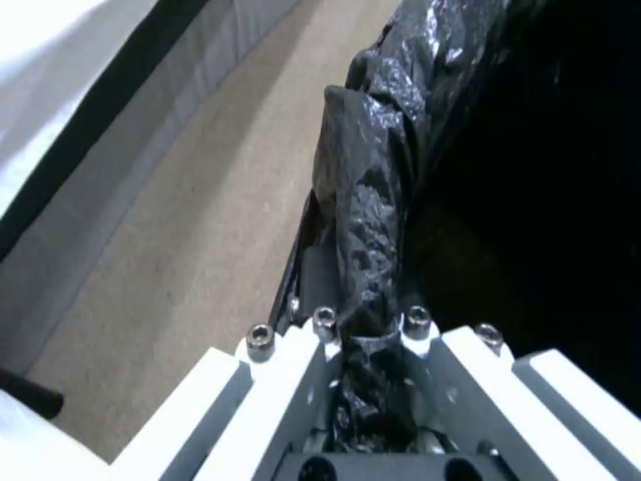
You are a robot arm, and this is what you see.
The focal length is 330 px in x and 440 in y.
Relative to the spot at pixel column 497, row 39, how far back does the spot at pixel column 312, row 27 sit? Round it.
Something like 68 centimeters.

Find which of the spot at pixel column 253, row 302 and the spot at pixel column 195, row 129 lies farther from the camera.
The spot at pixel column 195, row 129.

Is the spot at pixel column 37, row 288 nearer the camera than the spot at pixel column 237, row 101, or is it the reverse?
The closer one is the spot at pixel column 37, row 288.

Compute the depth of the spot at pixel column 86, row 60 in camera coordinates. Round it.
30 centimeters or so.

Measure the straight-line distance from the spot at pixel column 253, row 302 to the spot at pixel column 37, row 288. Round it.
~28 centimeters

Next, the distance between the spot at pixel column 86, row 60 and the spot at pixel column 195, row 129. Round it.
It comes to 37 centimeters.

Any idea how far the spot at pixel column 497, row 39 is from the spot at pixel column 312, row 27? Round it.
~77 centimeters

